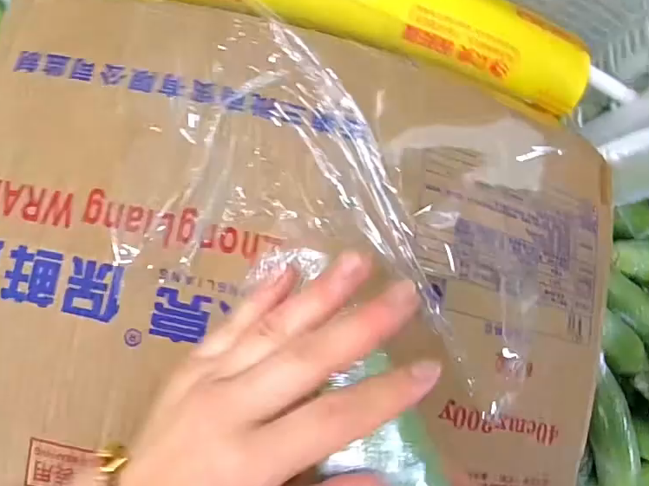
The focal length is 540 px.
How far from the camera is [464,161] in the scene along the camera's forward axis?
0.37 metres

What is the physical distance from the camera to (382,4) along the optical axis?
0.39 m

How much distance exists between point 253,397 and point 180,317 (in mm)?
122

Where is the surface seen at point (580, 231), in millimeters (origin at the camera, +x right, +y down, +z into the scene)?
(206, -16, 397)

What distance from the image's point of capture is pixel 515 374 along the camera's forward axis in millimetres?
354

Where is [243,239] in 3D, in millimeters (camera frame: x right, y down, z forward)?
(-47, -2, 316)

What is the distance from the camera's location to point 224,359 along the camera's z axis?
21.0cm

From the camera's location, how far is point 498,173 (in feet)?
1.25

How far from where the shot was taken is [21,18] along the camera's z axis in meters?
0.30

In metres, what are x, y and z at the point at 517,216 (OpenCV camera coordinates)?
(0.143, -0.023, 0.380)

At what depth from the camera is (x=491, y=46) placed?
41.0 cm

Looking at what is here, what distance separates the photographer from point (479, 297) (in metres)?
0.35

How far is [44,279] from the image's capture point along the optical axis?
0.901ft
